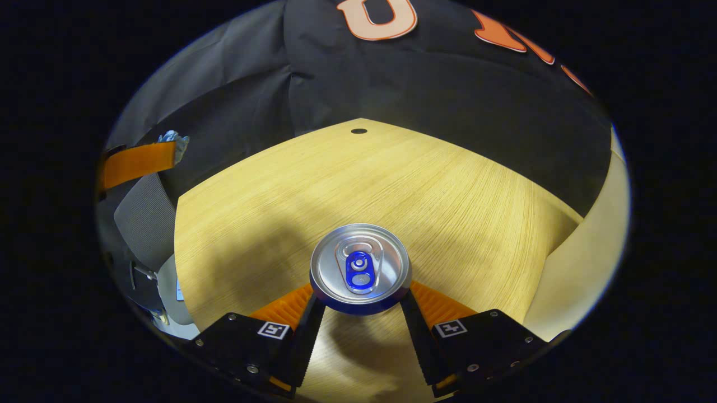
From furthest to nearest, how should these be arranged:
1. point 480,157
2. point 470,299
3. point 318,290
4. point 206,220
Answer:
point 480,157 → point 206,220 → point 470,299 → point 318,290

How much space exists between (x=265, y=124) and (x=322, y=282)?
817mm

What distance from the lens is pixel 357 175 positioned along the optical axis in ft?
1.067

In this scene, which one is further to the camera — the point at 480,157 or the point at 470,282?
the point at 480,157

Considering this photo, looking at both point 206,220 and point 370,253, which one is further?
point 206,220

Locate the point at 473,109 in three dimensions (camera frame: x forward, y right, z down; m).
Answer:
(0.300, 0.271, -0.259)

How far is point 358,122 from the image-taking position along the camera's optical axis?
0.583 metres

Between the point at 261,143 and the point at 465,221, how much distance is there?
2.641 ft

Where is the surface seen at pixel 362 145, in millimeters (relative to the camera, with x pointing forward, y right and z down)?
(421, 9, -171)

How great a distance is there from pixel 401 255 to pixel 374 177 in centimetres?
23.8

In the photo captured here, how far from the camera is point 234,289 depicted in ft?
0.545

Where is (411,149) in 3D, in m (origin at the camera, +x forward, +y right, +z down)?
(0.398, 0.127, -0.157)

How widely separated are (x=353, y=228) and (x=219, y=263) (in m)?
0.232

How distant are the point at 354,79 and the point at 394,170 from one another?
17.94 inches

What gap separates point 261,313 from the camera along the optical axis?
0.080 meters

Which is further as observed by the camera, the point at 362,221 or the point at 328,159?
the point at 328,159

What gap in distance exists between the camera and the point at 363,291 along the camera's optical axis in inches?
3.44

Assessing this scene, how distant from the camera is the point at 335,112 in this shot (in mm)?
663

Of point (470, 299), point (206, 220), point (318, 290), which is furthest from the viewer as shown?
point (206, 220)

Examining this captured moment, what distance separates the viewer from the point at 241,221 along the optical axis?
253mm

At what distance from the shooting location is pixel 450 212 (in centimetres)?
24.6

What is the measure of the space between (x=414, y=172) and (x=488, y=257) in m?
0.218

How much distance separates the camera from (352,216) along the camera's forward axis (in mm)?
253
